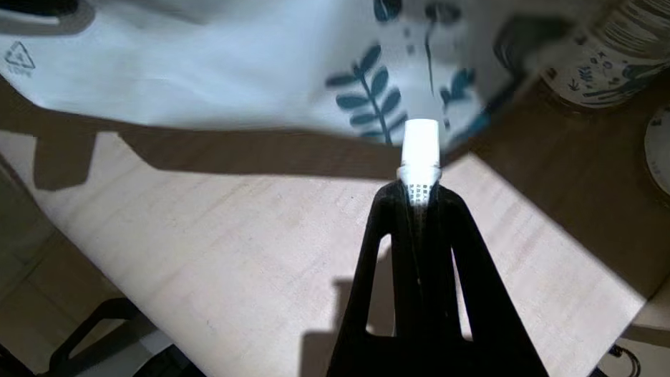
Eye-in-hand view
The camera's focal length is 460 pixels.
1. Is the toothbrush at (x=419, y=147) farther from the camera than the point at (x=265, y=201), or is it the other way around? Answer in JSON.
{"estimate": "point at (x=265, y=201)"}
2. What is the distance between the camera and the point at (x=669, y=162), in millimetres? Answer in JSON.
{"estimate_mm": 222}
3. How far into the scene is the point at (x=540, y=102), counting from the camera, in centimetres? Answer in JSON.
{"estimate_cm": 27.9}
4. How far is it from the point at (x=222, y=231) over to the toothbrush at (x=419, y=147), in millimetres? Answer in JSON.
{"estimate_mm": 192}
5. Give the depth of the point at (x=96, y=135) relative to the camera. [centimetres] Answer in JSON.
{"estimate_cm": 30.5}
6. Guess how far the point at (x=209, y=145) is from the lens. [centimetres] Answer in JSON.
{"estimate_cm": 29.6}
